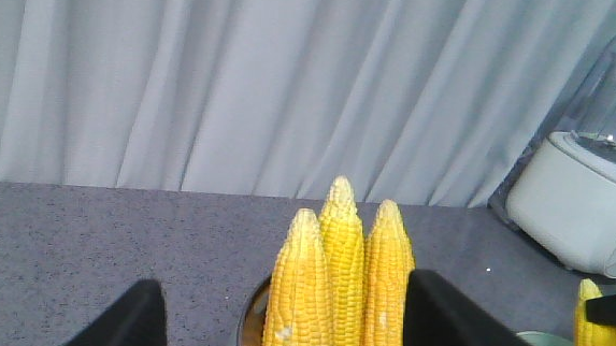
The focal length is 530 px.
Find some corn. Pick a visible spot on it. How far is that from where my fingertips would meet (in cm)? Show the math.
Where the fingertips would meet: at (285, 310), depth ≈ 12.0 cm
Corn: at (299, 322), depth ≈ 34.6 cm
Forward = object depth - fingertip depth = 34.6 - 12.0 = 22.6 cm
Right of the fingertips ≈ 1.0 cm
Down from the fingertips ≈ 6.4 cm
Straight-line distance = sqrt(forward^2 + right^2 + down^2) = sqrt(22.6^2 + 1.0^2 + 6.4^2) = 23.5 cm
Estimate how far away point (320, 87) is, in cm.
72.8
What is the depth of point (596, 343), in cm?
46.6
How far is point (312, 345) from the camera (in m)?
0.344
